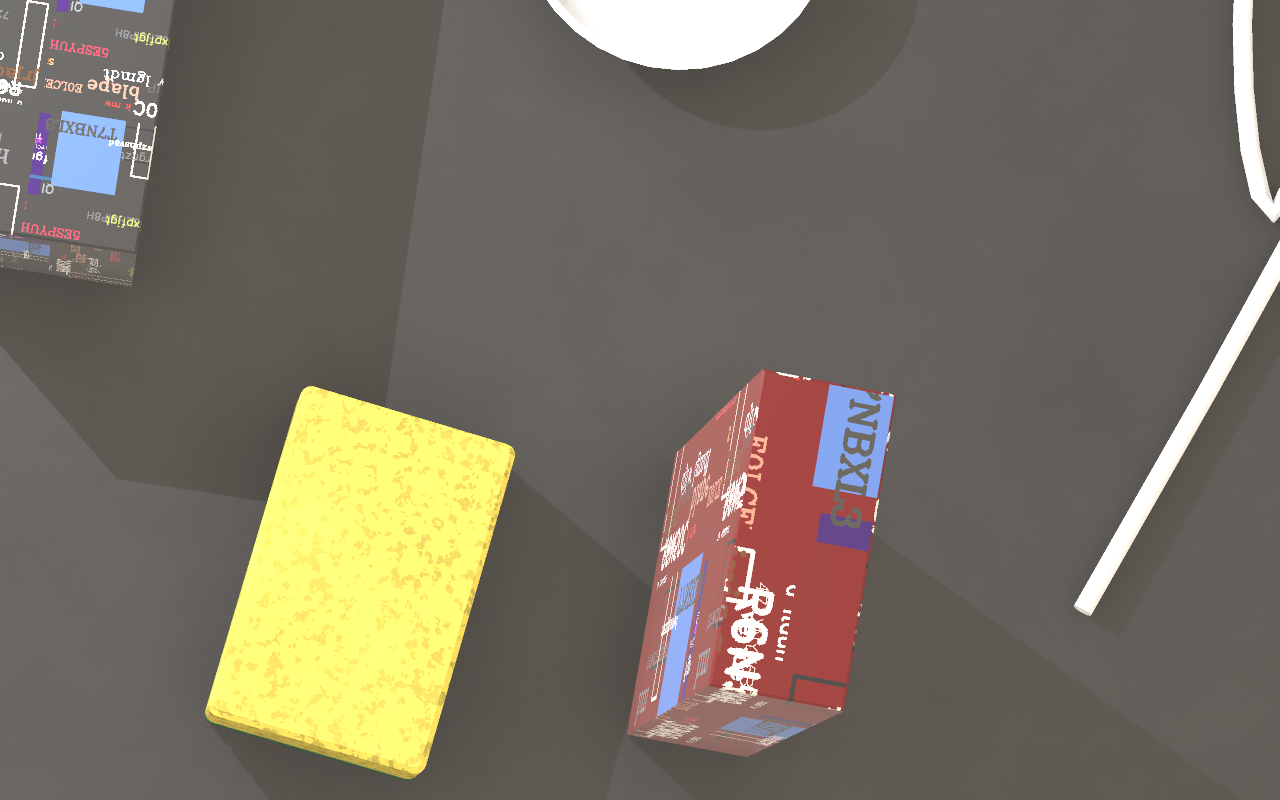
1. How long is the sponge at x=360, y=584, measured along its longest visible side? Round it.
0.1 m.
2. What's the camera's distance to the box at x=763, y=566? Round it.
1.4 m.
